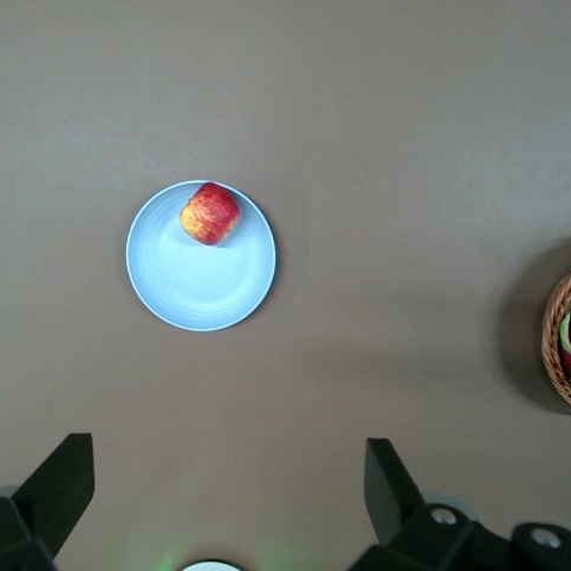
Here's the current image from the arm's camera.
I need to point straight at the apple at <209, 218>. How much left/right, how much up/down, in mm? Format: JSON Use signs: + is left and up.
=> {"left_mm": 50, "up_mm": 113}
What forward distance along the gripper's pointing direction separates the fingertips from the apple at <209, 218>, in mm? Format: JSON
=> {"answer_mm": 399}
